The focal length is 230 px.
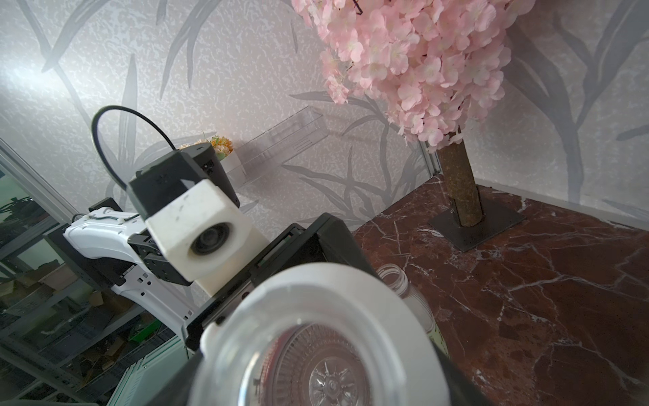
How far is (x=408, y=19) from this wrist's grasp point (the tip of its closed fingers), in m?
0.354

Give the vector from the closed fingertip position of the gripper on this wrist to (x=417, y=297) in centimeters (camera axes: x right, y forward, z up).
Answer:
(13.0, 20.1, -6.2)

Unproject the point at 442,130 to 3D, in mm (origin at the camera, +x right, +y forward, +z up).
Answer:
(214, 387, 117)

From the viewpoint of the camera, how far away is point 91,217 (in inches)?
14.65

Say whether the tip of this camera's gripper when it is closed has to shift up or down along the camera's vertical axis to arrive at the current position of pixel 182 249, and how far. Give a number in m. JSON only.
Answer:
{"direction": "up", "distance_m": 0.035}

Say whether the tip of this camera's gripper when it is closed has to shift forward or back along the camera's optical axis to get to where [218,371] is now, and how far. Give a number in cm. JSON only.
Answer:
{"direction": "back", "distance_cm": 2.5}

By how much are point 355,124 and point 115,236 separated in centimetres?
65.2

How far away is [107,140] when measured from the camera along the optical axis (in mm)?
617

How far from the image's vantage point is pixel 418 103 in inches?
14.16

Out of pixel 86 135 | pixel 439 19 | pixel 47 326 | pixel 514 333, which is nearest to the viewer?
pixel 439 19

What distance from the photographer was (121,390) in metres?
0.748

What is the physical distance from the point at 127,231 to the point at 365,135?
2.176 ft

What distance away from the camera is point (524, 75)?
0.436m

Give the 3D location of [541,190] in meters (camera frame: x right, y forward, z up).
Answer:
(0.514, 0.522, 0.029)

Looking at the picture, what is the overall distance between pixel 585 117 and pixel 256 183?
2.441ft

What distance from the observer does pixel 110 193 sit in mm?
653

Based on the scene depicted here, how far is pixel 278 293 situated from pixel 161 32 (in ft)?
2.485

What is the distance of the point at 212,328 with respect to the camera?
8.3 centimetres

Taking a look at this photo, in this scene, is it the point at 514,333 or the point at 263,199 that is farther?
the point at 263,199

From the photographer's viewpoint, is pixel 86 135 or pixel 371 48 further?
pixel 86 135

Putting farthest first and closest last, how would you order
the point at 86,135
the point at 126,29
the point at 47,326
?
1. the point at 47,326
2. the point at 86,135
3. the point at 126,29

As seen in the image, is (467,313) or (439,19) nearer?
(439,19)

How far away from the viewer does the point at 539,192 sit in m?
0.527

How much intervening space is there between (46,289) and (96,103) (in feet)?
7.217

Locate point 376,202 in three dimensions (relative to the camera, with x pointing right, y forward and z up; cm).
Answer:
(21.9, 83.9, 0.8)

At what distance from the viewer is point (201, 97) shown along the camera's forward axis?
0.630 m

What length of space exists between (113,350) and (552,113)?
11.006ft
